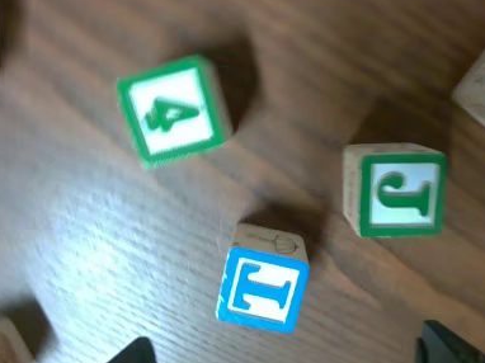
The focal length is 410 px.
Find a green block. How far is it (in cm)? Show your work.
Position in the image: (170, 99)
Edge pixels: (160, 67), (189, 155)
Span in pixels = sqrt((189 - 160)^2 + (155 - 67)^2) = 93 px
Actual span ≈ 3.0 cm
Depth = focal length * actual span / span in pixels = 410 * 3.0 / 93 = 13.2 cm
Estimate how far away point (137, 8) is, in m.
0.16
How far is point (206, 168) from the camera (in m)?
0.17
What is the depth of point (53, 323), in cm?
18.9
